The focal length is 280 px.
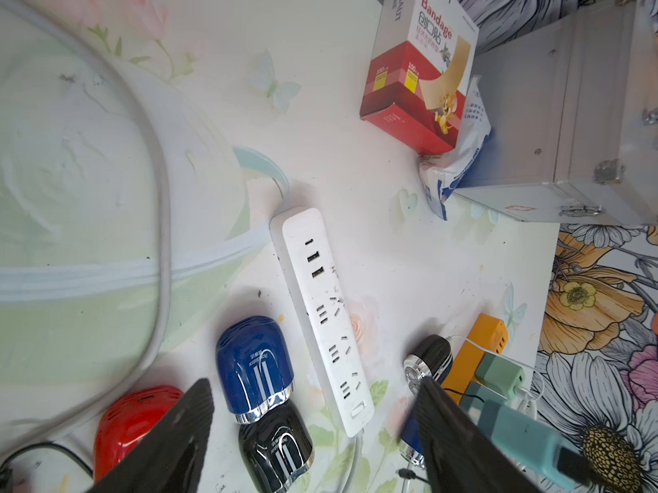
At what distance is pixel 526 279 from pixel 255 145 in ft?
1.899

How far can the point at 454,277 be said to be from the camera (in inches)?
16.28

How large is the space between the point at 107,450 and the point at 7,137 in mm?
180

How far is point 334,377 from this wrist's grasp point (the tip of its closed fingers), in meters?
0.180

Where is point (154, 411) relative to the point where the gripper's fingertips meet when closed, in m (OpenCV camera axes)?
(-0.109, 0.052, 0.080)

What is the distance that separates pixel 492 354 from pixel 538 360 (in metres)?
0.373

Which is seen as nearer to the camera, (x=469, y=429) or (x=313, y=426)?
(x=469, y=429)

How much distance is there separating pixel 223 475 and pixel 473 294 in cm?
39.9

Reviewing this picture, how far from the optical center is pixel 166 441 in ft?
0.221

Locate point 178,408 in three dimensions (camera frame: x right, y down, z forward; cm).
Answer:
(-4.3, 4.3, 7.8)

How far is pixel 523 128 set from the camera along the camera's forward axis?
29.4cm

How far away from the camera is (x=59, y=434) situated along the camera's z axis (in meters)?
0.168

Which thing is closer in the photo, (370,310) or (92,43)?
(92,43)

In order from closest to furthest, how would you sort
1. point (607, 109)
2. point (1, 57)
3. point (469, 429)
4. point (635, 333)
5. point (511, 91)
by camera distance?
point (469, 429) < point (1, 57) < point (607, 109) < point (511, 91) < point (635, 333)

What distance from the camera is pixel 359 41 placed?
10.64 inches

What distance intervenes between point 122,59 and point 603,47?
0.389m

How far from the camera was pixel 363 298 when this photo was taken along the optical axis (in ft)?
1.019

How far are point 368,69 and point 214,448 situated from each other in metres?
0.358

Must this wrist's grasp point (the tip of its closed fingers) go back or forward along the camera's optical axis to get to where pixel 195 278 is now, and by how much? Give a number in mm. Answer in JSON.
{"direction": "forward", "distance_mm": 110}

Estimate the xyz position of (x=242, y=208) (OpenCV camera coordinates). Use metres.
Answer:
(-0.071, -0.029, 0.221)

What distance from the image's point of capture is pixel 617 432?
56.5cm

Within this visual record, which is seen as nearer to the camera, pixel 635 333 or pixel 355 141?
pixel 355 141

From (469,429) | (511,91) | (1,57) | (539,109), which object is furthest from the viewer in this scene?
(511,91)

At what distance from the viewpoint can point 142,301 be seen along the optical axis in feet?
0.616

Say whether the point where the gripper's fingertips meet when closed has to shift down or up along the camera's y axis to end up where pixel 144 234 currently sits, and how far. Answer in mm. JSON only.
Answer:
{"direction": "up", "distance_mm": 55}

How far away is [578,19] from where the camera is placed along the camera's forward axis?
10.56 inches

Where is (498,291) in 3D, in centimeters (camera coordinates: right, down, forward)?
(29.7, 7.3, 50.1)
